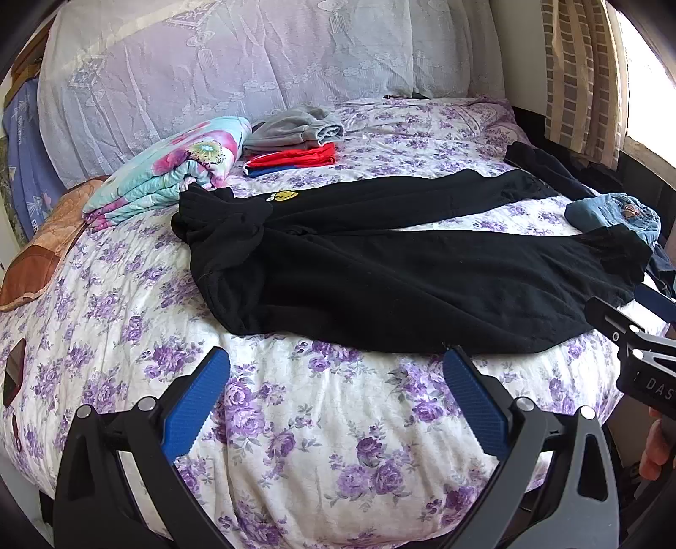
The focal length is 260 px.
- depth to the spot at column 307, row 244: 27.1cm
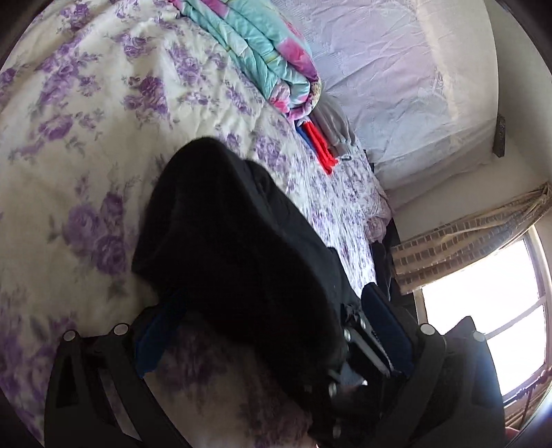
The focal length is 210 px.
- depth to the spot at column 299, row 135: 46.9cm
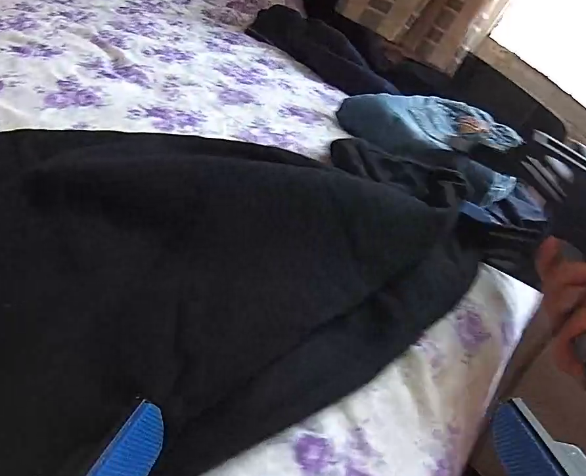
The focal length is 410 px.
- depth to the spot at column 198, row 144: 25.1cm
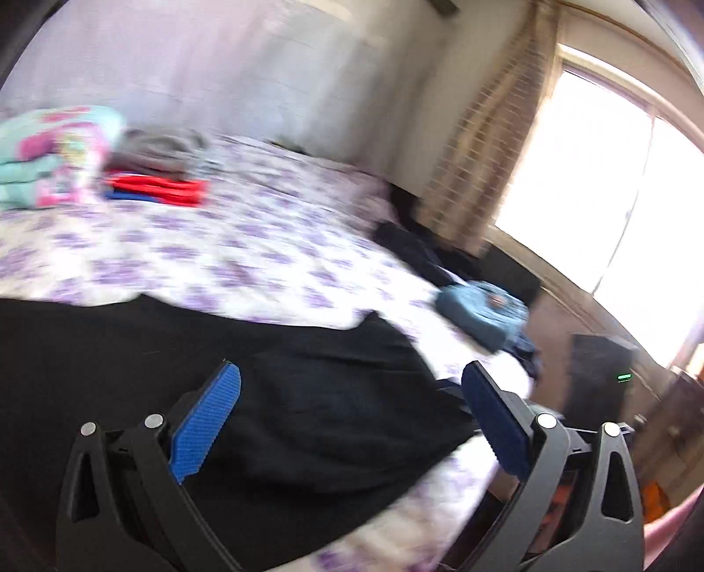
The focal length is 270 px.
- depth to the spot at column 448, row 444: 22.8cm
